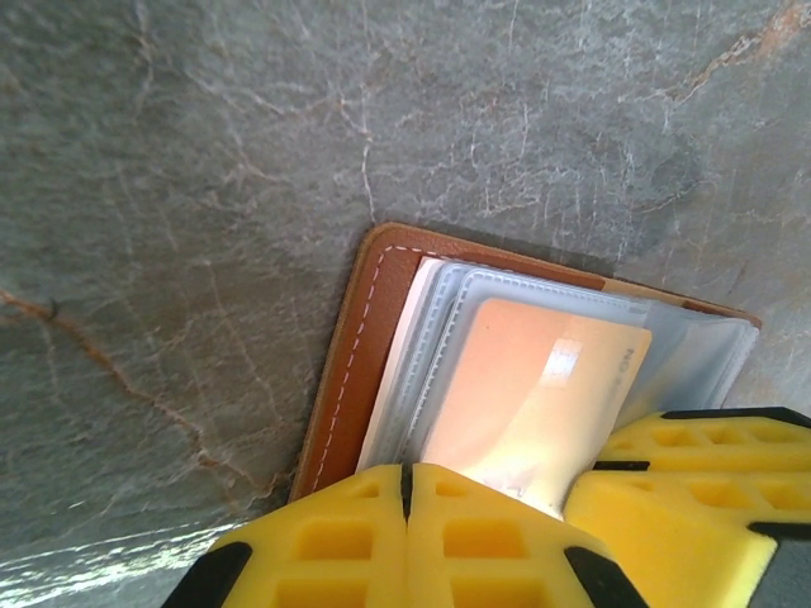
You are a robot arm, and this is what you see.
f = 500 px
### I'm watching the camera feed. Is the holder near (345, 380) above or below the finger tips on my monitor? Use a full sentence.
In the photo, the holder near (345, 380) is above the finger tips.

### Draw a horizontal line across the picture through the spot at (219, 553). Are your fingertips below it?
No.

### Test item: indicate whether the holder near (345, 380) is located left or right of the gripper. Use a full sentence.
Compared with the jaws, the holder near (345, 380) is off to the left.

